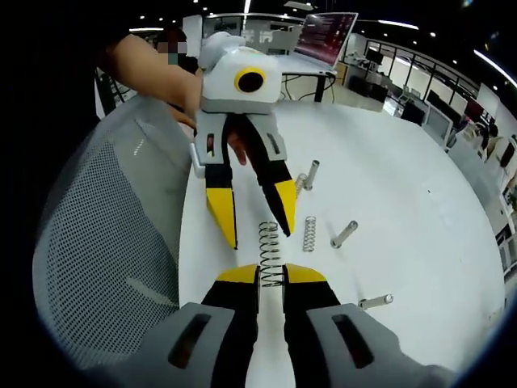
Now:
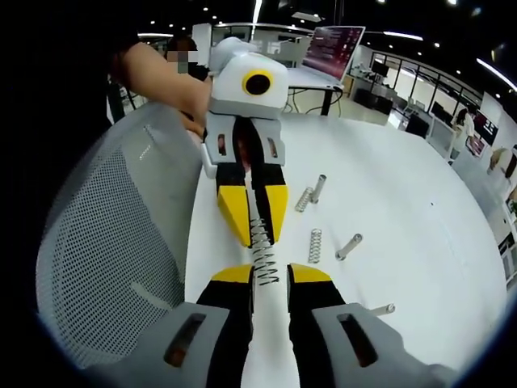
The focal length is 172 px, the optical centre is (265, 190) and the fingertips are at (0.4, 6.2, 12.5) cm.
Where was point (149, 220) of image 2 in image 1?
[142, 212]
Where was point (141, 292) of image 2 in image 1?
[137, 285]
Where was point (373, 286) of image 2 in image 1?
[369, 274]
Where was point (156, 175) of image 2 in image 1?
[148, 168]
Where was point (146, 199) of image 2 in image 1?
[139, 192]
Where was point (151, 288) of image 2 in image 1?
[146, 281]
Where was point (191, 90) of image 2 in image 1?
[181, 85]
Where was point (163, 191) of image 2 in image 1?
[157, 184]
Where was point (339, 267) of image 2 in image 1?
[335, 254]
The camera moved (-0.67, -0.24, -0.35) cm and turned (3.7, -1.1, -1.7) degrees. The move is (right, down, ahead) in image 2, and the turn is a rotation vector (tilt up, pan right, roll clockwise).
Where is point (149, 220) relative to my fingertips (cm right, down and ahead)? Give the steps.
In image 1: (142, 212)
Lens distortion: too large to triangulate
Depth ≈ 19.8 cm
Right of the camera ≈ -16.2 cm
Down from the camera ≈ 4.2 cm
Offset = (right, down, depth) − fingertips = (-16.2, 4.2, 19.8) − (0.4, 6.2, 12.5) = (-16.6, -2.0, 7.3) cm
Between the fingers? no
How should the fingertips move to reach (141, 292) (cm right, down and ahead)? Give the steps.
In image 1: (137, 285)
Lens distortion: too large to triangulate
Depth ≈ 14.0 cm
Right of the camera ≈ -15.1 cm
Down from the camera ≈ 12.4 cm
Offset = (right, down, depth) − fingertips = (-15.1, 12.4, 14.0) − (0.4, 6.2, 12.5) = (-15.5, 6.2, 1.5) cm
Between the fingers? no
